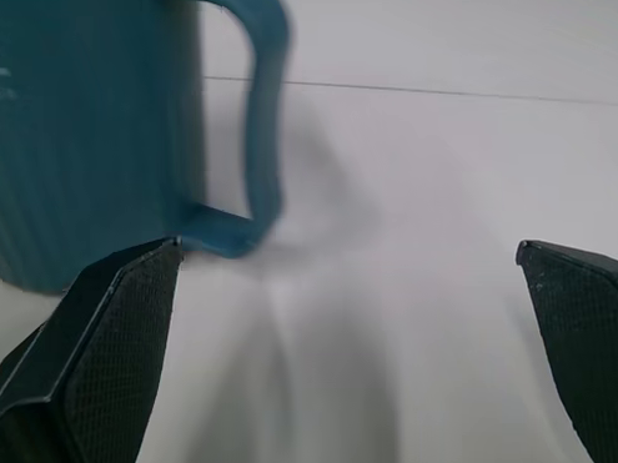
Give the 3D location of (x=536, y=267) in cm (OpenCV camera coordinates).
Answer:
(4.4, 0.7, 9.6)

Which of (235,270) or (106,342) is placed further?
(235,270)

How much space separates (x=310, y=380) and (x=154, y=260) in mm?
64

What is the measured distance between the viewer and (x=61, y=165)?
11.7 centimetres

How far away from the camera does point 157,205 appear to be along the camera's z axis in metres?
0.141

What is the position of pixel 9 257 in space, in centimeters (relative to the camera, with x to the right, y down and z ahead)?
(-8.5, 0.7, 13.7)

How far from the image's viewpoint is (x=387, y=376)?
132 mm

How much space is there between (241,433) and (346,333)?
42 millimetres

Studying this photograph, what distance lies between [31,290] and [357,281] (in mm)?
100

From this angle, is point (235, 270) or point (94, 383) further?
point (235, 270)

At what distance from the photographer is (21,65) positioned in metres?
0.099

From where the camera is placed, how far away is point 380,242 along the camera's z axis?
0.174m

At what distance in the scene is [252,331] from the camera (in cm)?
14.2

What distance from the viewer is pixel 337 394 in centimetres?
12.7

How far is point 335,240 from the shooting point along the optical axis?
0.174 m

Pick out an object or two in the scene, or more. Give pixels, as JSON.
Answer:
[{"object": "handle", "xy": [259, 119]}]
